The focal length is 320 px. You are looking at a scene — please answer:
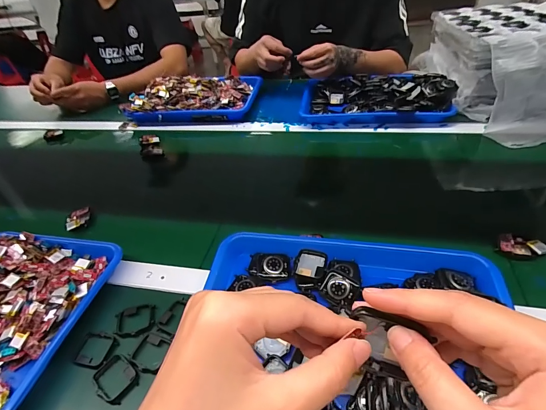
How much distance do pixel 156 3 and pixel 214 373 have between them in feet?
4.237

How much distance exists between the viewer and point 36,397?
0.354m

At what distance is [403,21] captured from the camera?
35.74 inches

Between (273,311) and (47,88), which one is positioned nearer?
(273,311)

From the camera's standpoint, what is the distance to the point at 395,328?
0.172 m

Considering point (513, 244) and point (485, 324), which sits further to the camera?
point (513, 244)

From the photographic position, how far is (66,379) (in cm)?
37.3

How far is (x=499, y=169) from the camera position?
76.7cm

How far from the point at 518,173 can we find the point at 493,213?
135.3 cm

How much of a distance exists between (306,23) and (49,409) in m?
1.019

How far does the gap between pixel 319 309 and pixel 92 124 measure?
1158mm

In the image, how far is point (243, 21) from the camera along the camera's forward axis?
1.032 meters

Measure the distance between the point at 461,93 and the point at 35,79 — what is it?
1.120 meters

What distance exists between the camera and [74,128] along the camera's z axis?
40.77 inches

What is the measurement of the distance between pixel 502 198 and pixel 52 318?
216.8cm

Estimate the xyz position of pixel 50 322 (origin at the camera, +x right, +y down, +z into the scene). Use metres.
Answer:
(-0.271, 0.143, 0.396)

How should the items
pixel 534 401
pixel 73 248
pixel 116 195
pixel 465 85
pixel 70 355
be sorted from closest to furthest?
pixel 534 401 → pixel 70 355 → pixel 73 248 → pixel 465 85 → pixel 116 195

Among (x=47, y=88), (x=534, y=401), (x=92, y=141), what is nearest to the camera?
(x=534, y=401)

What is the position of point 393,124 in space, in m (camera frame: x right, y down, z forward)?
(0.256, -0.170, 0.687)

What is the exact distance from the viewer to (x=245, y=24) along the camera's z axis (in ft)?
3.378

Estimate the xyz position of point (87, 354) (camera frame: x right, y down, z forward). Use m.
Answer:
(-0.215, 0.173, 0.378)

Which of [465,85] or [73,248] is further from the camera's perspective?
[465,85]

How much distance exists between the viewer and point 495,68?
0.554 metres
